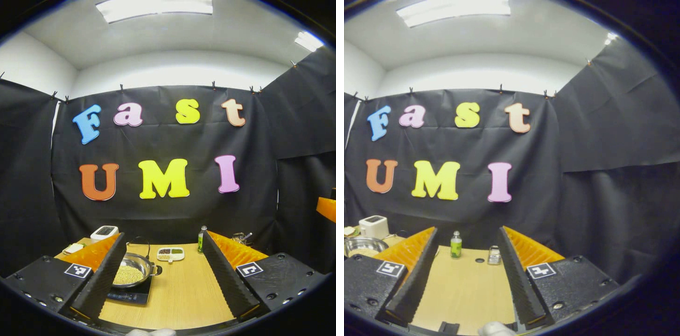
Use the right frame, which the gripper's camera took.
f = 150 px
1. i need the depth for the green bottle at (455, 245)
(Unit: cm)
66.1 cm
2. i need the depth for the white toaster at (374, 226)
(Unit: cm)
55.4 cm
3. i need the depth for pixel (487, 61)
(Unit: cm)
140.0 cm
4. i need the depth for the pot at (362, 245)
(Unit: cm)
39.0 cm
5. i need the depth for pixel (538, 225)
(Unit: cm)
101.1 cm
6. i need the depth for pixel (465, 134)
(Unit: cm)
104.5 cm
